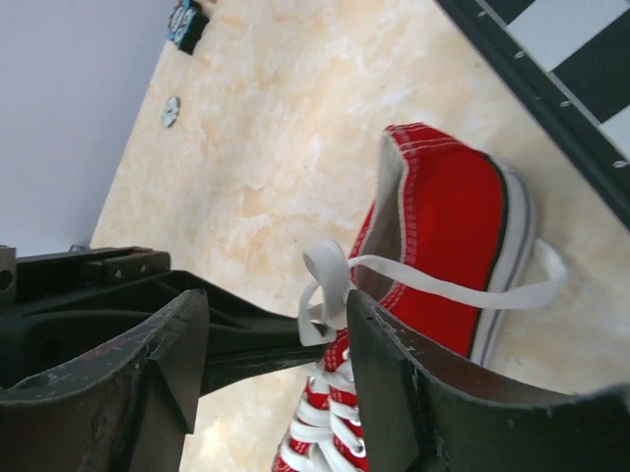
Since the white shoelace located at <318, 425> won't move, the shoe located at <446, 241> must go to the left in the image to meet it.
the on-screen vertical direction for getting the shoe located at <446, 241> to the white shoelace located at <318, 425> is down
